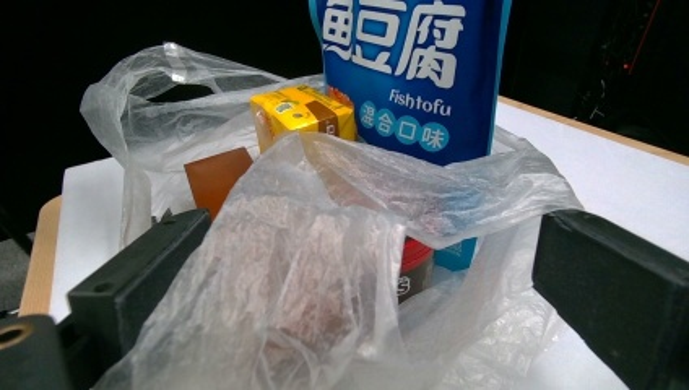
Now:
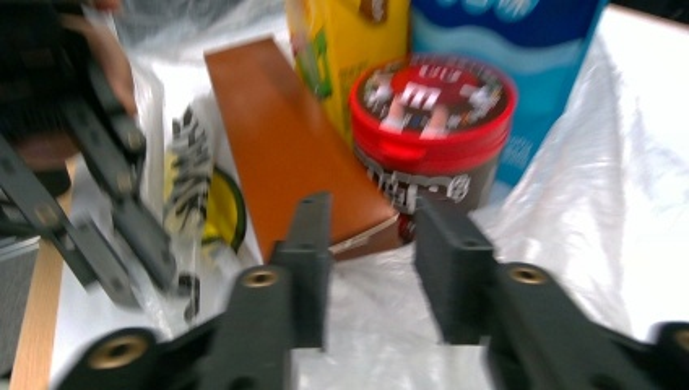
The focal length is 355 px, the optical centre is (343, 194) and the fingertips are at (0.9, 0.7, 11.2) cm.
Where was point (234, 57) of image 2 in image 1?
[208, 164]
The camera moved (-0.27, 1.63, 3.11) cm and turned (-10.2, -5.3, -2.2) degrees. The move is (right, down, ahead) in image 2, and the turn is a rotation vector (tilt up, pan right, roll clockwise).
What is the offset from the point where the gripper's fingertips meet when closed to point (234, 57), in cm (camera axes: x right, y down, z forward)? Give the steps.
In image 1: (208, 164)
Lens distortion: small
With the camera's turn undone = (208, 164) rotated by (10.2, 5.3, 2.2) degrees = (243, 96)
Disparity in y = 96 - 57 = 39 px
Pixels from centre = 96 - 194 = -98 px
Depth = (focal length · move down - pixels from centre · move ahead) / disparity = (355 · 1.63 - (-98) · 3.11) / 39 = (578.65 - (-304.78)) / 39 = 883.43 / 39 = 22.7 cm
Right of the camera = (x - centre x) · depth / focal length = (234 - 343) · 22.7 / 355 = -7.0 cm
Down from the camera = (y - centre y) · depth / focal length = (57 - 194) · 22.7 / 355 = -8.8 cm
Offset = (right, down, depth) - fingertips = (-7.0, -8.8, 22.7) - (0.9, 0.7, 11.2) = (-7.9, -9.5, 11.5) cm
Is that point where the fingertips would close? no
